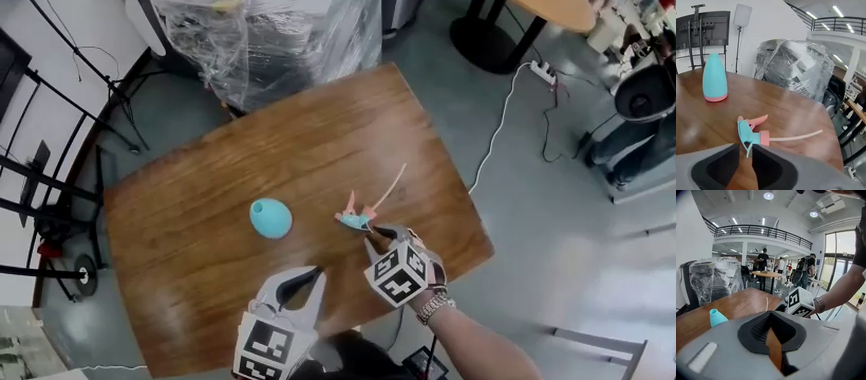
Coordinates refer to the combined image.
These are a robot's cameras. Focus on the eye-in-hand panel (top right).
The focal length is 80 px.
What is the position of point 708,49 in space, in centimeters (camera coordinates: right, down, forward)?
(-108.8, -93.9, 105.2)

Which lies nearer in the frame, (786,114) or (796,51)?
(786,114)

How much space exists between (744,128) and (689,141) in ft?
0.39

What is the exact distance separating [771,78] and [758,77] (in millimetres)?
147

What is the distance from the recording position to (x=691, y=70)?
40.5cm

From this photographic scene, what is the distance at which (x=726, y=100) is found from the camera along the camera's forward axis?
22.0 centimetres

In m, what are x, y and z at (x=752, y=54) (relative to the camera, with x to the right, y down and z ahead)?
(-0.348, -0.875, 1.557)

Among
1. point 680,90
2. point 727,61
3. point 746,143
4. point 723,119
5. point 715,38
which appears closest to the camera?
point 746,143

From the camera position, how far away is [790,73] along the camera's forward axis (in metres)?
0.55

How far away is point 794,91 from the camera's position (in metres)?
0.60

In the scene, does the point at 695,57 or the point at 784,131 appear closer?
the point at 784,131

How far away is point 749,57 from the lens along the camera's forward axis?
5.112 feet

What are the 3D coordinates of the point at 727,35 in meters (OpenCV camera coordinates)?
(-0.684, -1.112, 1.084)

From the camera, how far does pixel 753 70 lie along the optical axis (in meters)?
1.66

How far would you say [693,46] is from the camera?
792 millimetres

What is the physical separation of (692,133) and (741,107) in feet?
0.48

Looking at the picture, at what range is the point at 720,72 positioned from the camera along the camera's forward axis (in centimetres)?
17.8

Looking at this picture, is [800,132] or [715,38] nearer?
[800,132]

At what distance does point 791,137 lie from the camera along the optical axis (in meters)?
0.17

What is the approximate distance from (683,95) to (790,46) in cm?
61.8

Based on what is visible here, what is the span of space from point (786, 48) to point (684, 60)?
1.89 metres

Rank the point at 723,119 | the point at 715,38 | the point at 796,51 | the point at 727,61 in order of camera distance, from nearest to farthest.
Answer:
the point at 723,119, the point at 796,51, the point at 715,38, the point at 727,61

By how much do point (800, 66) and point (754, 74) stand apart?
4.080 feet
